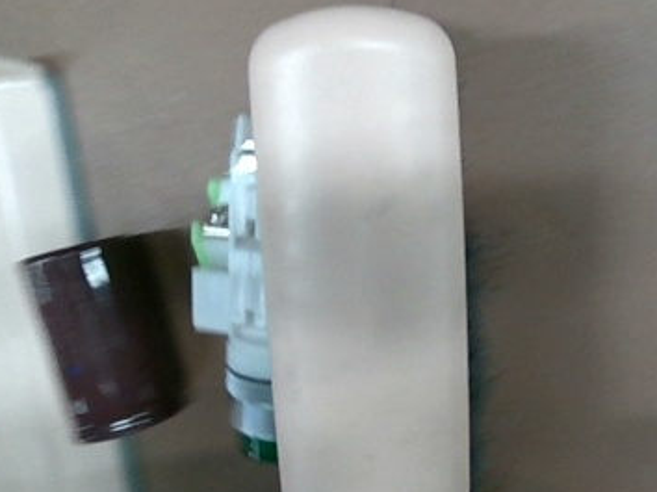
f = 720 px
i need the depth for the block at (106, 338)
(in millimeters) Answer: around 178 mm
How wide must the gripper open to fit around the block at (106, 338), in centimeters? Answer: around 2.9 cm
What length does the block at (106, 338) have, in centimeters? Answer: around 5.0 cm
